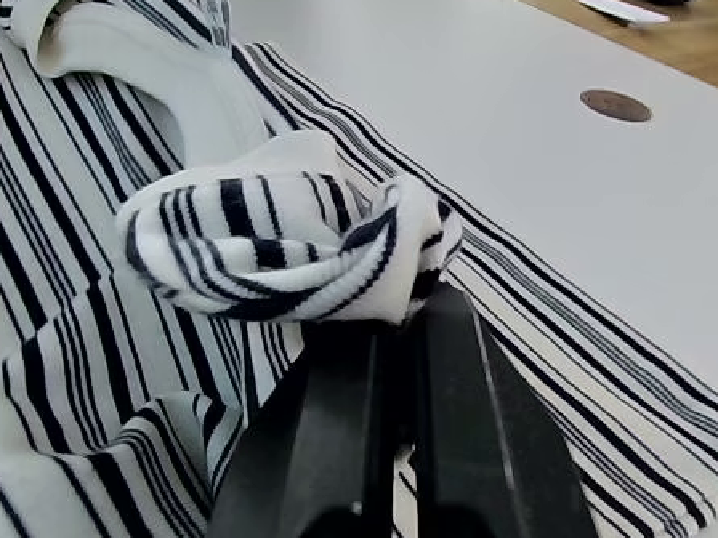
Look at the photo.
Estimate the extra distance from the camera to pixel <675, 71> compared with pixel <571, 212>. 15.9 cm
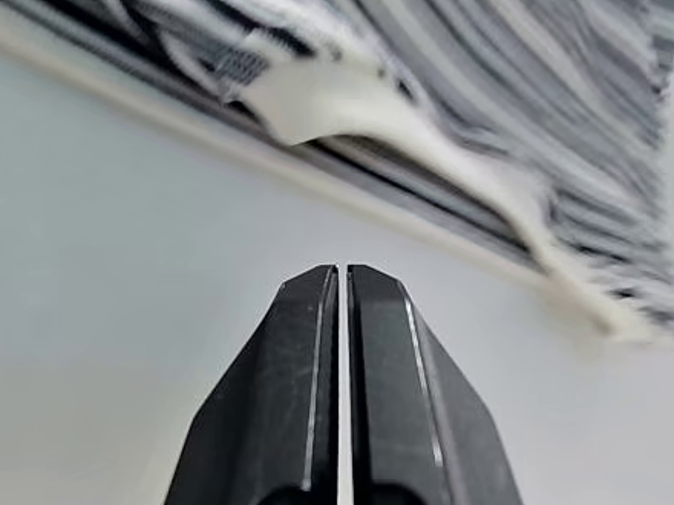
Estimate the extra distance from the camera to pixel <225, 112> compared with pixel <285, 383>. 5.5 cm
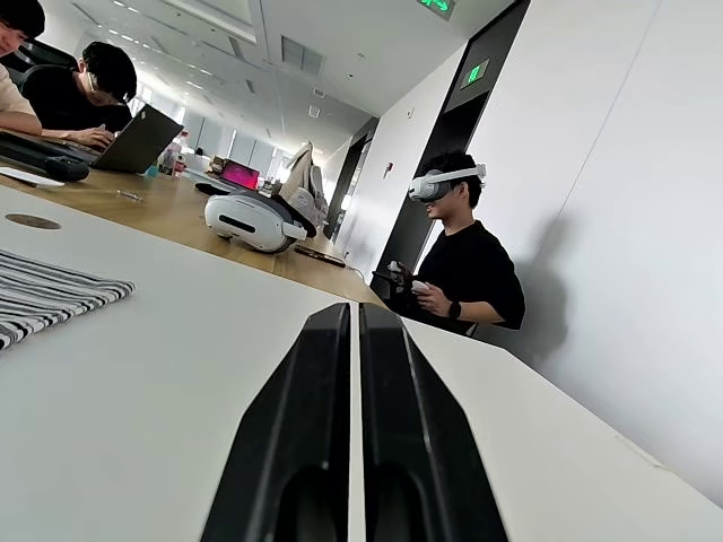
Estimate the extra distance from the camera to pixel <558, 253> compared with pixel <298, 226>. 36.9 cm
